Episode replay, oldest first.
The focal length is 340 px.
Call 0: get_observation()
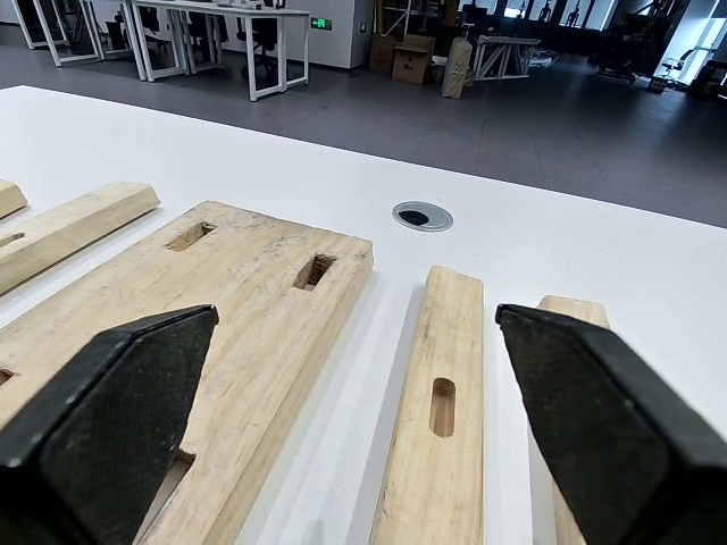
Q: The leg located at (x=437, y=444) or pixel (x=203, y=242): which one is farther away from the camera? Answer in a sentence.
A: Depth comparison of the leg located at (x=437, y=444) and pixel (x=203, y=242): the farther is pixel (x=203, y=242).
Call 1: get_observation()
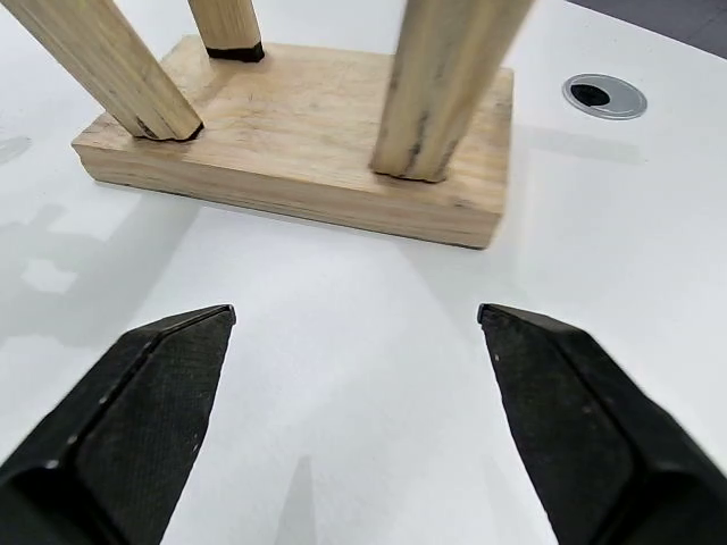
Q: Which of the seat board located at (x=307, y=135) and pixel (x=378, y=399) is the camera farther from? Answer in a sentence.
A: Depth comparison of the seat board located at (x=307, y=135) and pixel (x=378, y=399): the farther is the seat board located at (x=307, y=135).
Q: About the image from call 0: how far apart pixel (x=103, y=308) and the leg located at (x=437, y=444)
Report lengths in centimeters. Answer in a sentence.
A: The straight-line distance between pixel (x=103, y=308) and the leg located at (x=437, y=444) is 17 cm.
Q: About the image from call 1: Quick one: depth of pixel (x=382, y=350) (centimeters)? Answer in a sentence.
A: Pixel (x=382, y=350) sits 16 cm from the camera.
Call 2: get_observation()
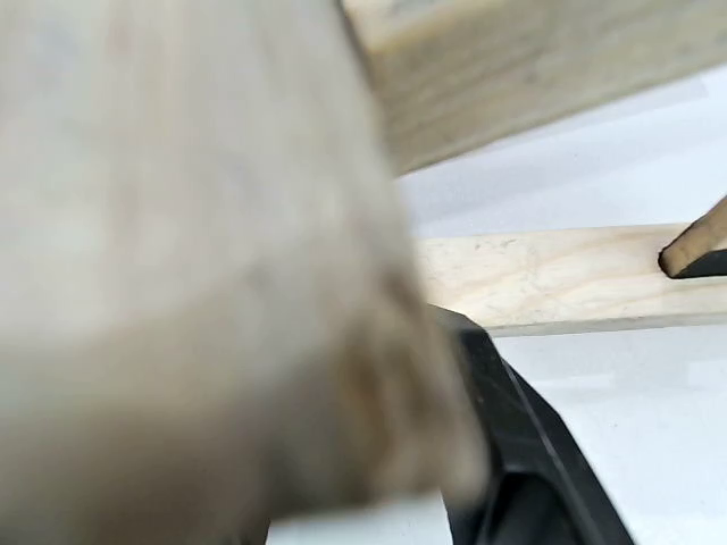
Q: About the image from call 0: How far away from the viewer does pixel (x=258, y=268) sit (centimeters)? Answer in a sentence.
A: Pixel (x=258, y=268) is at a depth of 21 cm.
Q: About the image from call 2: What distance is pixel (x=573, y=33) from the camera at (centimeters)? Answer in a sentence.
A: Seen from the camera, pixel (x=573, y=33) lies at a depth of 7 cm.
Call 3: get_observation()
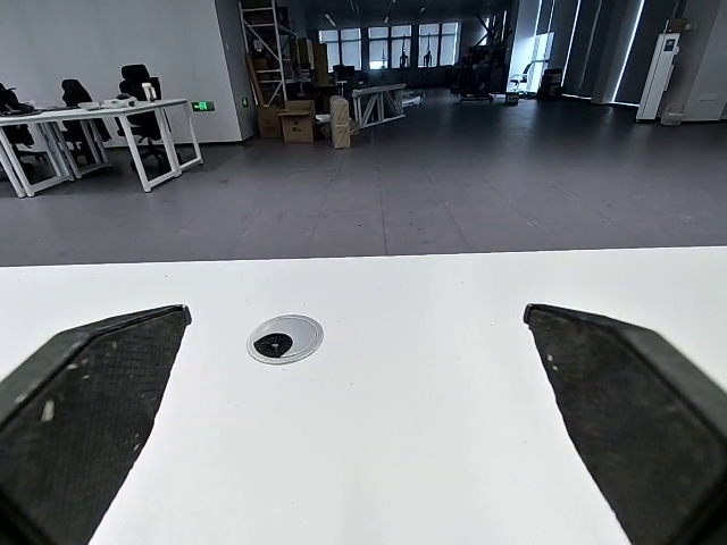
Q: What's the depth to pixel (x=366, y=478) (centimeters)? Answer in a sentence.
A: Pixel (x=366, y=478) is at a depth of 18 cm.
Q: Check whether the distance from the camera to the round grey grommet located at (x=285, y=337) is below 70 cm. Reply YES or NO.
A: YES.
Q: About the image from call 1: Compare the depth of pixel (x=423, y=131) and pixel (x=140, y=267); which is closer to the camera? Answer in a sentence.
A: Looking at pixel (x=423, y=131) and pixel (x=140, y=267), the camera sits closer to pixel (x=423, y=131).
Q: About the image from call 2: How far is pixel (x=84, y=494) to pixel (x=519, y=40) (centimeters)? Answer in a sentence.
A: Measured point to point, pixel (x=84, y=494) and pixel (x=519, y=40) are 13 cm apart.
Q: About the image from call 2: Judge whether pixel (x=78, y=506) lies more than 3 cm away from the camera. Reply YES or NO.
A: YES.
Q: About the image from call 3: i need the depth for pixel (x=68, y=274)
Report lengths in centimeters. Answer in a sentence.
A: Pixel (x=68, y=274) is at a depth of 39 cm.
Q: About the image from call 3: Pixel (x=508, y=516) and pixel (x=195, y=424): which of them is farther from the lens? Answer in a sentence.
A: Between pixel (x=508, y=516) and pixel (x=195, y=424), the greater distance from the camera belongs to pixel (x=195, y=424).
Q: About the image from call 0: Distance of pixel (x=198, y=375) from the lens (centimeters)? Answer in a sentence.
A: Pixel (x=198, y=375) appears at a camera distance of 9 cm.
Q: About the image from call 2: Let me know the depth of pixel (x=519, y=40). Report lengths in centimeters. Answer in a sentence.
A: Measured from the camera, pixel (x=519, y=40) is 7 cm away.
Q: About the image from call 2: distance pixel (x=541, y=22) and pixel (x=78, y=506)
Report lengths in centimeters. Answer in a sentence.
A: A string stretched from pixel (x=541, y=22) to pixel (x=78, y=506) would measure 14 cm.
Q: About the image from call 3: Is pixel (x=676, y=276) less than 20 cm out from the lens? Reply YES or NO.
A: NO.
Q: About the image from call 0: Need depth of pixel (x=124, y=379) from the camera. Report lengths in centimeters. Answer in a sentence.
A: Relative to the camera, pixel (x=124, y=379) sits at a depth of 6 cm.
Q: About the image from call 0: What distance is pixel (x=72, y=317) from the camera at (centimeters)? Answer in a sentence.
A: Seen from the camera, pixel (x=72, y=317) lies at a depth of 17 cm.
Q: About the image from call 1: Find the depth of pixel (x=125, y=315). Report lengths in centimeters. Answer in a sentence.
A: Looking through the camera, pixel (x=125, y=315) is about 17 cm away.
